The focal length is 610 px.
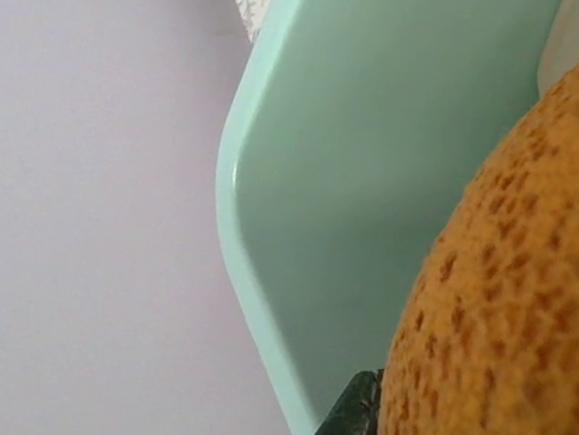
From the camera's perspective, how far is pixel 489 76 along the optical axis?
167mm

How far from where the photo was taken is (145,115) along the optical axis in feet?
1.53

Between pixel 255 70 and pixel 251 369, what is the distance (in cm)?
27.6

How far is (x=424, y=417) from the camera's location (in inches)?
2.44

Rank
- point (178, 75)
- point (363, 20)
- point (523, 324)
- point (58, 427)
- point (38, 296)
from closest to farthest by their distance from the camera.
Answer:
point (523, 324) → point (363, 20) → point (58, 427) → point (38, 296) → point (178, 75)

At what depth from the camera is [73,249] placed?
1.286ft

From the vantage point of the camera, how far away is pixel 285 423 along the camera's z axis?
1.251 feet

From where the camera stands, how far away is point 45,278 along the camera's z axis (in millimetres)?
377

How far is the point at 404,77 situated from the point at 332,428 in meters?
0.11

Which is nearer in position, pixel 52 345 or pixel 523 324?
pixel 523 324

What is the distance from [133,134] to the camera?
0.45 meters

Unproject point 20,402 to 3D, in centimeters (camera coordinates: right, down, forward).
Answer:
(-13.2, 9.2, 34.0)

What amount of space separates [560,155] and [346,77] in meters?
0.09

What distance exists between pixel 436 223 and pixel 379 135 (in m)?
0.04

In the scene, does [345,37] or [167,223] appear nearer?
[345,37]

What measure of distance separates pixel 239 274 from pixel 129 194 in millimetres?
280

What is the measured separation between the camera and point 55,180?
0.41 meters

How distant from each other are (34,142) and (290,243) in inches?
12.07

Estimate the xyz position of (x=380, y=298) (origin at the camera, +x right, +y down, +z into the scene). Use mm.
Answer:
(25, 22, 163)

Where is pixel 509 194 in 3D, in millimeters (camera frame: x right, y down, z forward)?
(24, -2, 63)

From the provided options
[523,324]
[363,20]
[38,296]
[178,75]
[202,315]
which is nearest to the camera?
[523,324]

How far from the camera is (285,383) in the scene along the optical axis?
0.473ft

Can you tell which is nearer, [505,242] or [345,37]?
[505,242]
